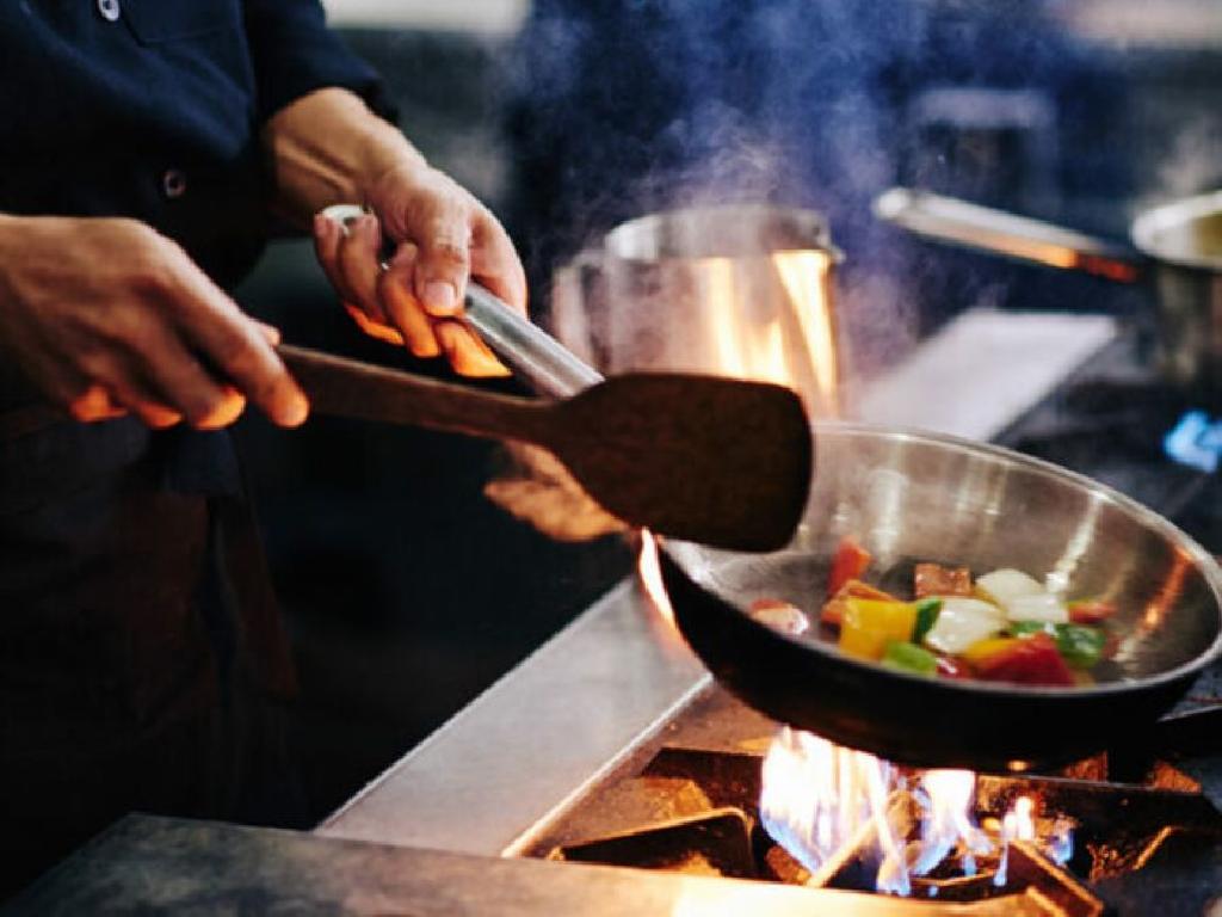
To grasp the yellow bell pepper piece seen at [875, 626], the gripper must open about 3.1 cm.
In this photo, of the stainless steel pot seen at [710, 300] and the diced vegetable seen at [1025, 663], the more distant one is the stainless steel pot.
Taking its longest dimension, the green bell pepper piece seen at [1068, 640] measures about 4.8 cm.
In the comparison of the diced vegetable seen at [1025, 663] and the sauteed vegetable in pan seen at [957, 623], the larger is the sauteed vegetable in pan.
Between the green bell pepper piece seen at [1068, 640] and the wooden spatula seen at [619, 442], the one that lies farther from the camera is the green bell pepper piece.
